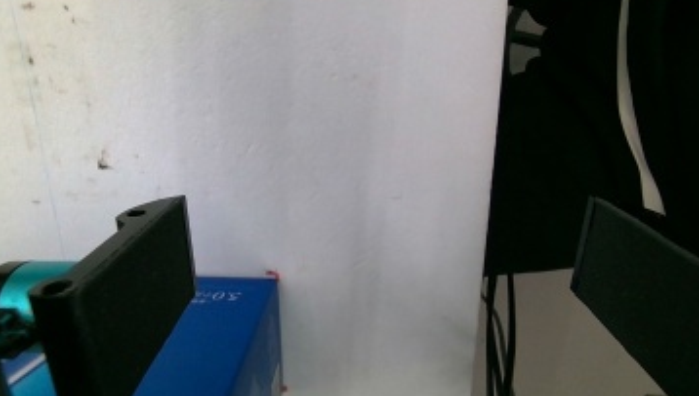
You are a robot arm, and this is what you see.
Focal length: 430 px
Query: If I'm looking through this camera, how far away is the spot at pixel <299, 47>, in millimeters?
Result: 260 millimeters
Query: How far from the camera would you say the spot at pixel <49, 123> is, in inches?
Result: 10.8 inches
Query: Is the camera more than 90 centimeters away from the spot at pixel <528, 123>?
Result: no
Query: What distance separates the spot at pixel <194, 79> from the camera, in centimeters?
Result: 26.6 centimeters
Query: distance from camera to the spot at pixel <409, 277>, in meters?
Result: 0.299 meters
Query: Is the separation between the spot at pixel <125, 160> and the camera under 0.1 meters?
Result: no
